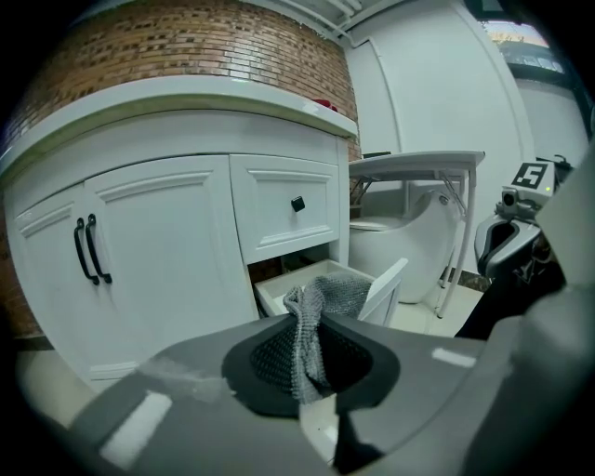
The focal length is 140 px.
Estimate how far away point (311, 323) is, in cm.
8.8
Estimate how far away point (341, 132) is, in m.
0.341
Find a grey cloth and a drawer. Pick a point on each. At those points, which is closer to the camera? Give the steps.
Grey cloth: pixel (337, 293), depth ≈ 11.9 cm
Drawer: pixel (265, 182), depth ≈ 27.7 cm
Comparison: 11.9 < 27.7
Closer to the camera: grey cloth
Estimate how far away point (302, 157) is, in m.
0.313
